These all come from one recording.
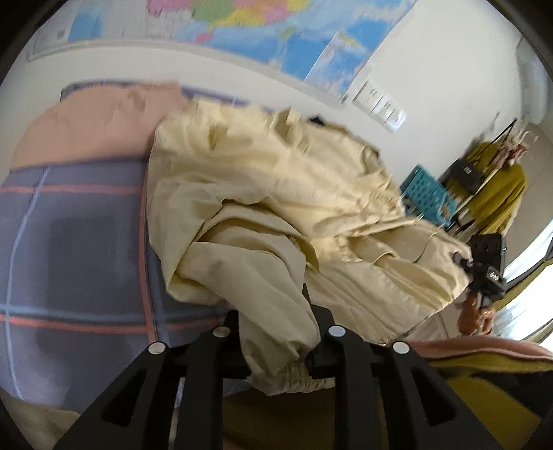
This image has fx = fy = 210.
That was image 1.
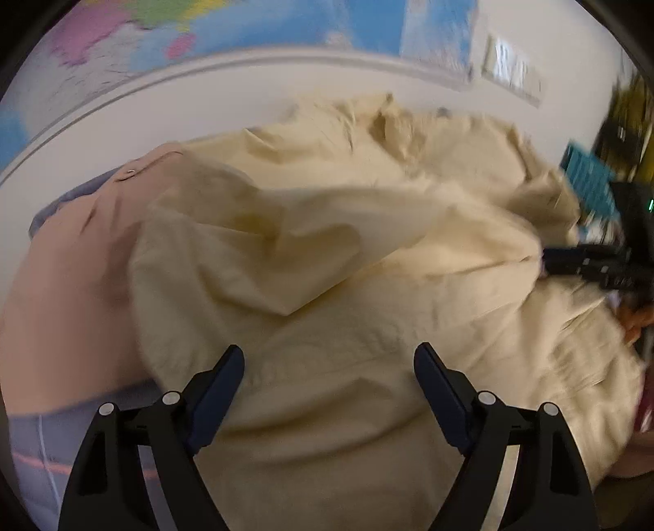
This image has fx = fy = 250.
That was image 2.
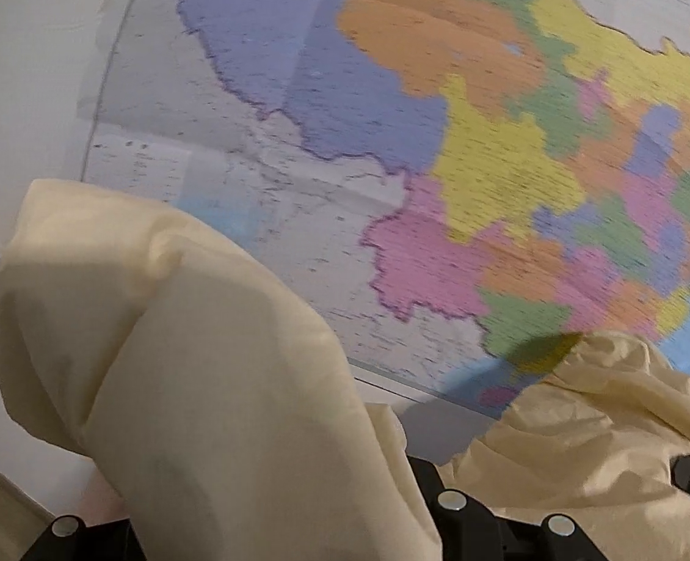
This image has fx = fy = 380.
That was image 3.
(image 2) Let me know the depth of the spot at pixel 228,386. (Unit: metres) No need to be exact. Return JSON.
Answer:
{"result_m": 0.09}
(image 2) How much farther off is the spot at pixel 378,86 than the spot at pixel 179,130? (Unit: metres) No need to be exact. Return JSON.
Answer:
{"result_m": 0.05}
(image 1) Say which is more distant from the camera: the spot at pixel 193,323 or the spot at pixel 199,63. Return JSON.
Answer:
{"result": "spot at pixel 199,63"}
